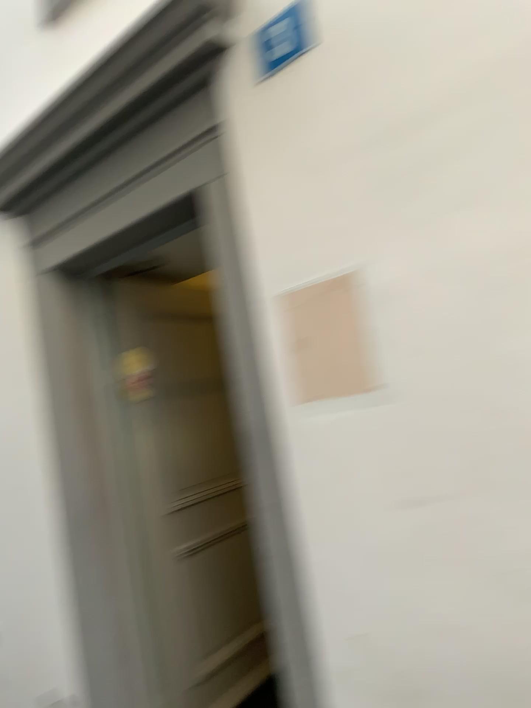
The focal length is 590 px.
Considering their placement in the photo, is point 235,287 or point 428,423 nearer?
point 428,423

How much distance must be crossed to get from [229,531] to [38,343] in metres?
1.57

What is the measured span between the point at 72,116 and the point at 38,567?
1.97m

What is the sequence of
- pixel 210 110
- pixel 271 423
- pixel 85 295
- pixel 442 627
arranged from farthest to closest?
pixel 85 295 → pixel 210 110 → pixel 271 423 → pixel 442 627

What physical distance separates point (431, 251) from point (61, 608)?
7.36 feet

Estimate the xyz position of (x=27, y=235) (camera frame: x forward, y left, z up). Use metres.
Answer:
(2.74, 1.10, 0.52)

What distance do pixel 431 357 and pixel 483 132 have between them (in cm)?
53

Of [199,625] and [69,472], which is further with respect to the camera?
[199,625]

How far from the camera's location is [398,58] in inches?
58.1

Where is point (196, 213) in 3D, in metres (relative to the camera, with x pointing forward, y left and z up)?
(2.09, 0.24, 0.47)

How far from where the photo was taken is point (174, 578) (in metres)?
2.98

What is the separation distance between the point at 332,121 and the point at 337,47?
19 centimetres

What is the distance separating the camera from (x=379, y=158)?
5.00 feet

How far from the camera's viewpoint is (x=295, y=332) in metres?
1.73

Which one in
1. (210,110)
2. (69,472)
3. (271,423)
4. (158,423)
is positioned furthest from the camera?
(158,423)

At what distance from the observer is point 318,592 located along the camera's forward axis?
1706 mm

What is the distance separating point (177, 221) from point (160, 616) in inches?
74.6

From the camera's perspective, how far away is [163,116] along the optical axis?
2.08 m

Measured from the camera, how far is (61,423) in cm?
267

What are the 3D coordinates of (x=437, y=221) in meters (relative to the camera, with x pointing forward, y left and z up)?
(1.43, -0.42, 0.30)

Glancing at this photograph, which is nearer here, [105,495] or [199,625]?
[105,495]

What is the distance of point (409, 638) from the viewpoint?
151cm

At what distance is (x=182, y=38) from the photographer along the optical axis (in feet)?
6.22
